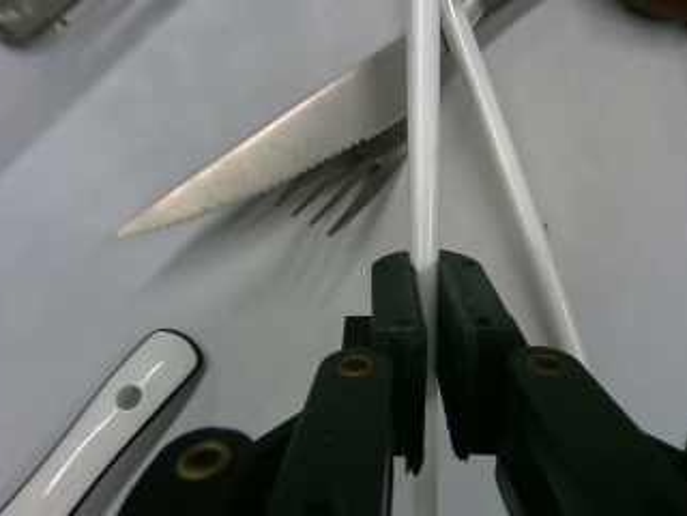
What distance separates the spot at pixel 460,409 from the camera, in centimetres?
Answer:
7.8
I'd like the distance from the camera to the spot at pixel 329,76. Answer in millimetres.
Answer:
157
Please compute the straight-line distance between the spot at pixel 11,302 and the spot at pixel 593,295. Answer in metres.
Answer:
0.177
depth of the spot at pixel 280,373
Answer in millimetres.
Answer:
140
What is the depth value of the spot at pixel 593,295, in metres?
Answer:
0.143
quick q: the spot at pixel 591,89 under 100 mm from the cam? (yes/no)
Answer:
no
